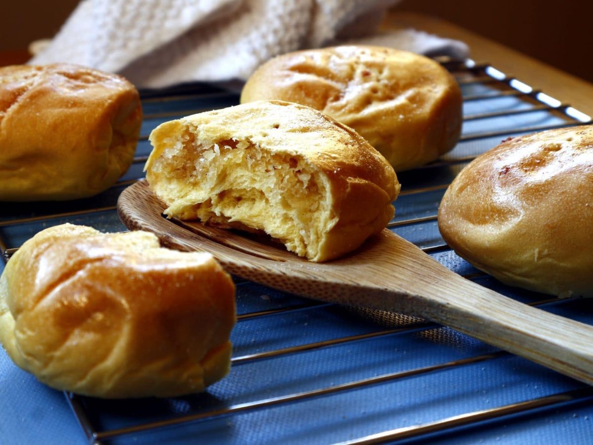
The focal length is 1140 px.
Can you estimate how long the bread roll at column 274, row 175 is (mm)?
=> 78 millimetres
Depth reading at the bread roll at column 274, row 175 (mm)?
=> 363 millimetres
